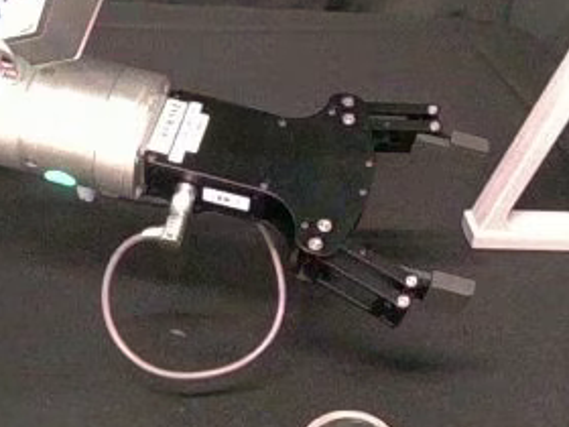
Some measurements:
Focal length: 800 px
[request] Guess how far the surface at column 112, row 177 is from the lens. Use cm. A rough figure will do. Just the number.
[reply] 34
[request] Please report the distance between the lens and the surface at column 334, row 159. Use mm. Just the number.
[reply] 352
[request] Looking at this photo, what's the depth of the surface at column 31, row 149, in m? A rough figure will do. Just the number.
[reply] 0.34
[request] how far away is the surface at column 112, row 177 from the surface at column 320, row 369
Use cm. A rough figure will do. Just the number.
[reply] 15
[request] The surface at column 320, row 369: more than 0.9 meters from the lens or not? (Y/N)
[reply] N
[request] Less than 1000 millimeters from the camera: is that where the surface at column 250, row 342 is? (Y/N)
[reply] Y
